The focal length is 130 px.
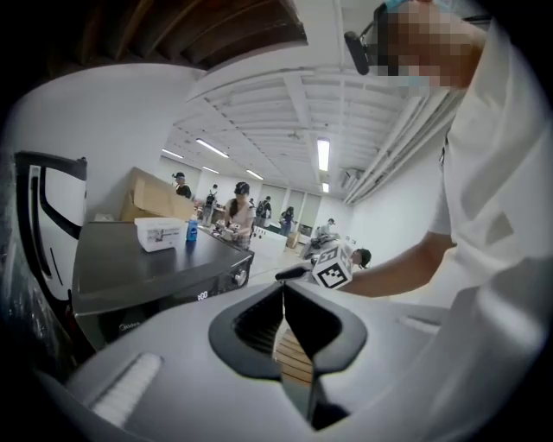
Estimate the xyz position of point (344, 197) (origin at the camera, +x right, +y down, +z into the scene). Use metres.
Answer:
(2.354, -0.795, 4.342)

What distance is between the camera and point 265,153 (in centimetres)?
357.3

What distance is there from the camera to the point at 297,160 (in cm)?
350.1

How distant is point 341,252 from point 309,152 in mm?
2816

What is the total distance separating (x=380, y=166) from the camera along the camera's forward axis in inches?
74.10

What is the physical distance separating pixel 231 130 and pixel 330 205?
153.67 inches

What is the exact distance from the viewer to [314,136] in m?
2.120

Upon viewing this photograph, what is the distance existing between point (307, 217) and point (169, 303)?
4640 mm

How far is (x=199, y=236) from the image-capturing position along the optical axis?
23.26 inches

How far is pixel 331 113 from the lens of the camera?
1487 mm

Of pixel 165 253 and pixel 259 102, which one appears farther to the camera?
pixel 259 102

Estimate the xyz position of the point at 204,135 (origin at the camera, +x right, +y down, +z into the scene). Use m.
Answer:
(-2.117, -2.415, 3.043)

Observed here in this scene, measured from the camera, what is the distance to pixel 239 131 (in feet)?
8.649

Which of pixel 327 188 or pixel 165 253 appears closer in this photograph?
pixel 165 253

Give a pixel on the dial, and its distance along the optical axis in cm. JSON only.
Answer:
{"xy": [239, 277], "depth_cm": 45.4}

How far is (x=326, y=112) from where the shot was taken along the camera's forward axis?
1501 mm

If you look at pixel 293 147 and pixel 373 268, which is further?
pixel 293 147

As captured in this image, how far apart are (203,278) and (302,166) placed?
3979 millimetres
